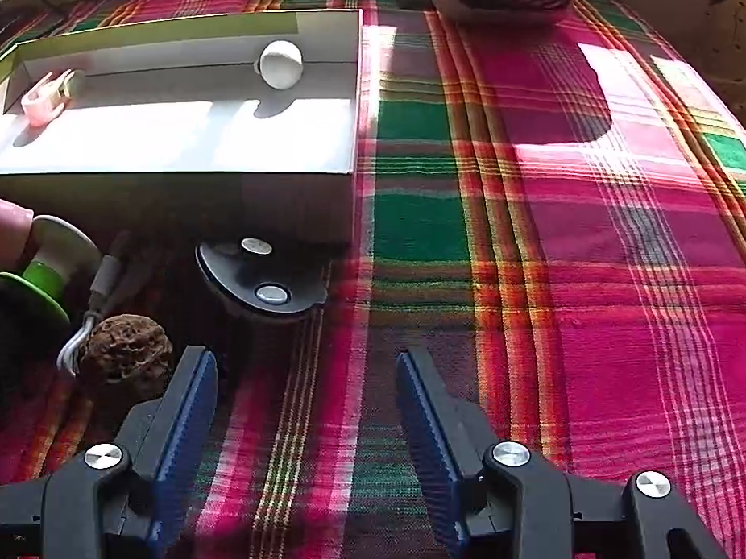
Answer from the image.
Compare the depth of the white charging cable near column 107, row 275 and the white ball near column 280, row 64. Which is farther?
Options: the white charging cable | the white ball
the white ball
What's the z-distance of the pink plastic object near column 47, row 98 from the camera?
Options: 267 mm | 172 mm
267 mm
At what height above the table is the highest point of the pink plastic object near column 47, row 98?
20 mm
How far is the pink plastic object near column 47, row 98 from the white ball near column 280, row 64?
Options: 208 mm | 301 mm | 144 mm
144 mm
